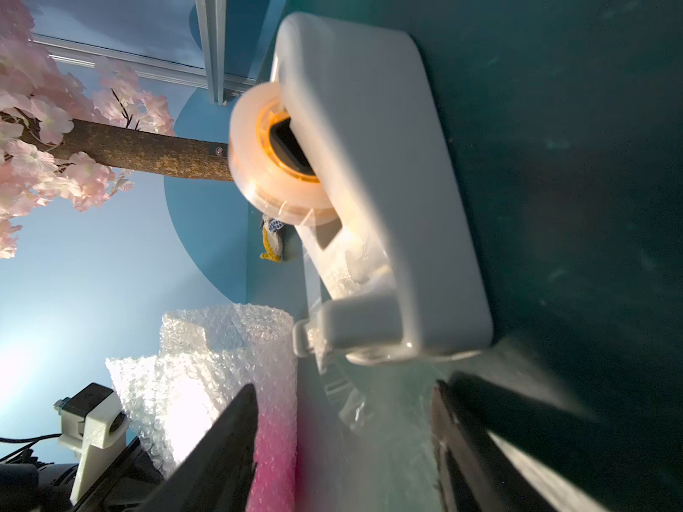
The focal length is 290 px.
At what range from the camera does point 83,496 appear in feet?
0.857

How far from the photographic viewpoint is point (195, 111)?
0.699 meters

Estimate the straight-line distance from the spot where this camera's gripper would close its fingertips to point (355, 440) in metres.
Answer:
0.077

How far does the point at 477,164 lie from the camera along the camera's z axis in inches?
3.37

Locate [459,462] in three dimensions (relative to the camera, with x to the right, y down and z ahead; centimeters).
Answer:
(3.0, 5.0, 7.7)

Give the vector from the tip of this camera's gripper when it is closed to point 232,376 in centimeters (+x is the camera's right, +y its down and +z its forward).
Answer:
(-8.5, 4.1, 13.0)

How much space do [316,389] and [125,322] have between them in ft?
2.433

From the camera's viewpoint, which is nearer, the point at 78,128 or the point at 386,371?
the point at 386,371

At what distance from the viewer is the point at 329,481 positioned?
0.630 feet

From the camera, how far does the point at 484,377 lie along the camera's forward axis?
0.274ft

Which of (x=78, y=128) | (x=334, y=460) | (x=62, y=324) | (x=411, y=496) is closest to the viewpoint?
(x=411, y=496)

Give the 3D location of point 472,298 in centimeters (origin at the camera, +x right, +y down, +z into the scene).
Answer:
(3.2, 0.9, 7.2)

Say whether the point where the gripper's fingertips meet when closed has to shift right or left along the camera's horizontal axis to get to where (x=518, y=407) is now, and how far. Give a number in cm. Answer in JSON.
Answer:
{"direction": "right", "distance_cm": 4.6}

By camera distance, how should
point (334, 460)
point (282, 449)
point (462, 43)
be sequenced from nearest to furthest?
point (462, 43) → point (334, 460) → point (282, 449)

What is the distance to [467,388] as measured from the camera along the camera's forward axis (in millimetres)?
89

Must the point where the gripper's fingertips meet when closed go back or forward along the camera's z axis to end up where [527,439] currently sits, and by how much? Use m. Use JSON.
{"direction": "back", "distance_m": 0.024}

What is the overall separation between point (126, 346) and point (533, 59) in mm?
935

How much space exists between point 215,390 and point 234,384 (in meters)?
0.015

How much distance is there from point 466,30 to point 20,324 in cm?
98.6

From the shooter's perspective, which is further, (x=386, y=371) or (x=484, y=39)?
(x=386, y=371)

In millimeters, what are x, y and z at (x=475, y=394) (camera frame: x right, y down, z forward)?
(39, 38, 86)

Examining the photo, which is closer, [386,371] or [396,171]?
[396,171]

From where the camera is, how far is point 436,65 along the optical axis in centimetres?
10.2

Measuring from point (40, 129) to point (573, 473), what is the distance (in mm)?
508

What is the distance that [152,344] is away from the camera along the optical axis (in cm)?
75.7

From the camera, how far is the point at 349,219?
81 mm

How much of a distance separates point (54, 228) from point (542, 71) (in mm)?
924
